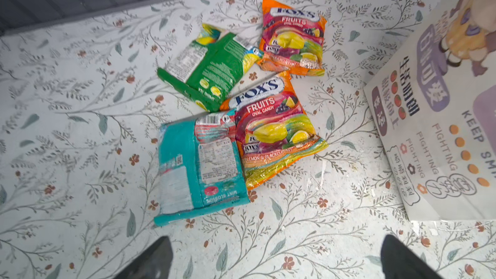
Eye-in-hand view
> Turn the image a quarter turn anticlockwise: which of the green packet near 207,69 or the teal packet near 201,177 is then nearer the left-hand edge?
the green packet
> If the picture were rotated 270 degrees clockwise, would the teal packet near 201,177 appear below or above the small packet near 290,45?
below
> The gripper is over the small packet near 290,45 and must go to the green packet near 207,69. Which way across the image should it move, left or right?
left
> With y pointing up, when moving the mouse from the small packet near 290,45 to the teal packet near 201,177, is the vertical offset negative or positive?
negative
